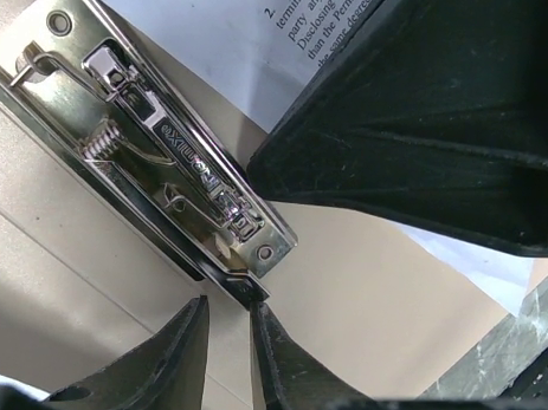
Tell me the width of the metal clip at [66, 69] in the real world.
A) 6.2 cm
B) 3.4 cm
B) 3.4 cm
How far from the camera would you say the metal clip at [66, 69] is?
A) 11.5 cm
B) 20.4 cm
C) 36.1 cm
A) 11.5 cm
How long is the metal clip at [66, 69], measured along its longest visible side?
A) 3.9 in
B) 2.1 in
A) 3.9 in
